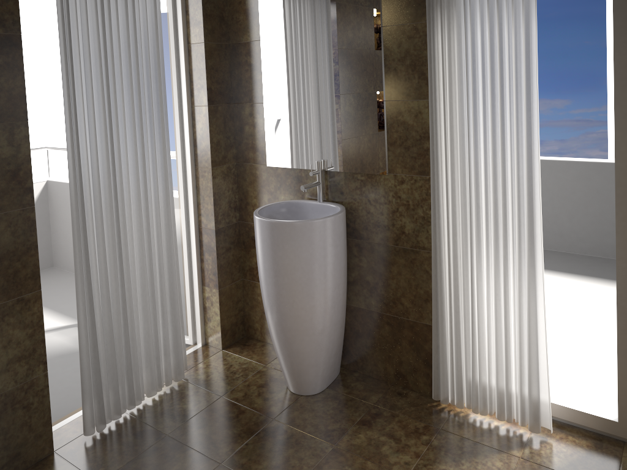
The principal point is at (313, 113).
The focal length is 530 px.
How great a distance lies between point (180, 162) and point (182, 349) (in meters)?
1.01

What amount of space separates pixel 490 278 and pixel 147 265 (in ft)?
5.31

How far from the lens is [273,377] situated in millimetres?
2772

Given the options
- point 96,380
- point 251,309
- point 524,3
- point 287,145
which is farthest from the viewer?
point 251,309

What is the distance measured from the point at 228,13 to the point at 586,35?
15929 mm

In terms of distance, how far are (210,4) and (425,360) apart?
2185 mm

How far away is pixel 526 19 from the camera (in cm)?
213

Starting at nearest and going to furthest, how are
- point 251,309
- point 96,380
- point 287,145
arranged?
point 96,380 → point 287,145 → point 251,309

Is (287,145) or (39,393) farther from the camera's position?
(287,145)

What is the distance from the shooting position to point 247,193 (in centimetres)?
315

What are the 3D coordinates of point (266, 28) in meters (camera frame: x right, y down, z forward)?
(-0.26, -0.47, 2.96)

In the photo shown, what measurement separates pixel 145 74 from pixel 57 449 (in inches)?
67.2

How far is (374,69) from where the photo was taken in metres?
2.58

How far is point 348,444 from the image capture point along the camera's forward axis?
88.0 inches

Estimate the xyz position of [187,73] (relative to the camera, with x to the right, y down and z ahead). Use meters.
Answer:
(-0.73, -0.23, 3.06)

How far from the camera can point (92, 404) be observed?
7.72 feet

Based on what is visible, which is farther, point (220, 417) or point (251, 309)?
point (251, 309)

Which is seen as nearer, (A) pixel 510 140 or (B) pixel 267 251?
(A) pixel 510 140

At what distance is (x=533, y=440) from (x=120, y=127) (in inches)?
89.2

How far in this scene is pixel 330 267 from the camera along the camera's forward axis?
8.15 feet

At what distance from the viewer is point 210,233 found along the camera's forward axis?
10.1 ft

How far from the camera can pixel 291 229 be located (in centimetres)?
242

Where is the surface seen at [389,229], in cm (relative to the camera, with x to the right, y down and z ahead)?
(38, 57, 260)
